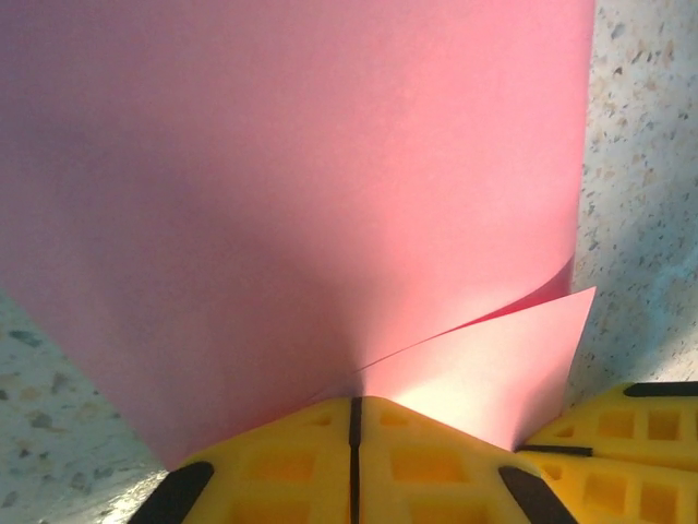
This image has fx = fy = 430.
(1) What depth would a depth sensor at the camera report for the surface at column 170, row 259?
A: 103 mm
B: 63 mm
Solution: B
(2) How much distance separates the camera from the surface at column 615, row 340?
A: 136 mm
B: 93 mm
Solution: A
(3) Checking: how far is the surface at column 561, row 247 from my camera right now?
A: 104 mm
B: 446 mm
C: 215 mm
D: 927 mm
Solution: A
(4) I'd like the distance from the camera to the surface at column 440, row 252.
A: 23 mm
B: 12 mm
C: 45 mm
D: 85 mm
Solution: D
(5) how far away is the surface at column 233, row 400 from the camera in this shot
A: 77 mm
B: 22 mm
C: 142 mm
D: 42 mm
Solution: A
